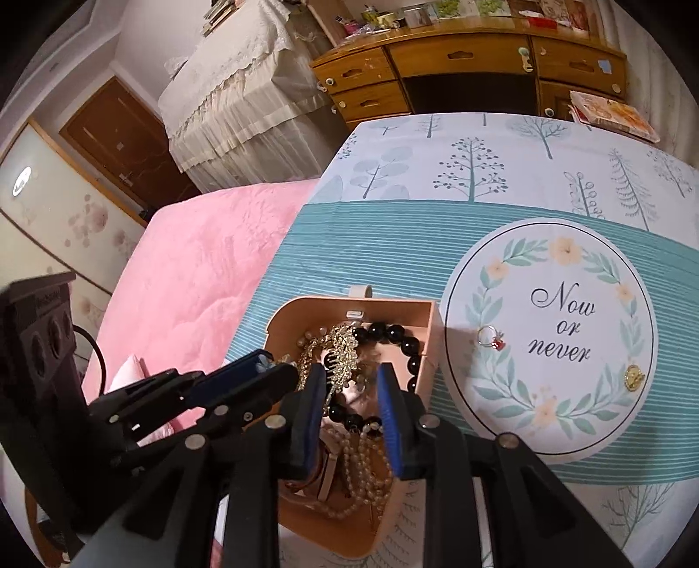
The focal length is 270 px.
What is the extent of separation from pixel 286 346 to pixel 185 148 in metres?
2.043

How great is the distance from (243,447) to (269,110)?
1.329m

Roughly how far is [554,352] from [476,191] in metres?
0.178

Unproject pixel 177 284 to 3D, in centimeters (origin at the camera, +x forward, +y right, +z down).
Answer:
(72.4, -55.3, -5.3)

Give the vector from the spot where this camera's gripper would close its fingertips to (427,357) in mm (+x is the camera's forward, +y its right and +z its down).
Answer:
(24, 45, -3)

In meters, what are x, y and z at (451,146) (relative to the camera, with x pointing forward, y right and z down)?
(0.286, 0.130, -0.201)

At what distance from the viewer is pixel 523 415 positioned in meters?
0.144

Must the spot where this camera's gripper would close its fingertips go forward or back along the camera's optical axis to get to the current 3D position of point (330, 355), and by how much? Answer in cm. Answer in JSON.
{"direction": "forward", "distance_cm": 7.9}

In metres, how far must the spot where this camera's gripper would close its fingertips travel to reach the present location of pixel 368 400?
0.080

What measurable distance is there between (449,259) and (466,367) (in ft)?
0.315

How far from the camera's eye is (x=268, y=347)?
0.211 meters

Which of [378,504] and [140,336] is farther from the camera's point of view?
[140,336]

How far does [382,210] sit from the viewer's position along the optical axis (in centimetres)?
28.5

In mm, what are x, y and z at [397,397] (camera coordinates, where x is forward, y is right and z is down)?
(94, 17, 36)

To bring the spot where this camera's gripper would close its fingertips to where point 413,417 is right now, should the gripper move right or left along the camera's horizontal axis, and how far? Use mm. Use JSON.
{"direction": "right", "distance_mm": 20}

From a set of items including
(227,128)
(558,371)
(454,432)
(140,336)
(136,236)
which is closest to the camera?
(454,432)

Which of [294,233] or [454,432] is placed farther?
[294,233]

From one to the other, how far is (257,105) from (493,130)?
1155mm

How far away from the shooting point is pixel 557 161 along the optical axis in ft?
0.683

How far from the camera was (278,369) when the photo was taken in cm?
13.4

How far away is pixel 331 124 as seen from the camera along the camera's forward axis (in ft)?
3.502

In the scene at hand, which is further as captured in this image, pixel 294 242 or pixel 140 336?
pixel 140 336

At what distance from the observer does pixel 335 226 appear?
307 mm

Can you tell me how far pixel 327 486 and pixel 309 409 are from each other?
0.115 metres

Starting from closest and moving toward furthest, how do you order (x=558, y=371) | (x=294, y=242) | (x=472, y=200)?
1. (x=558, y=371)
2. (x=472, y=200)
3. (x=294, y=242)

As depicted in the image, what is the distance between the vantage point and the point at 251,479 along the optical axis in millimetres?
53

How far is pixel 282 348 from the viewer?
225 mm
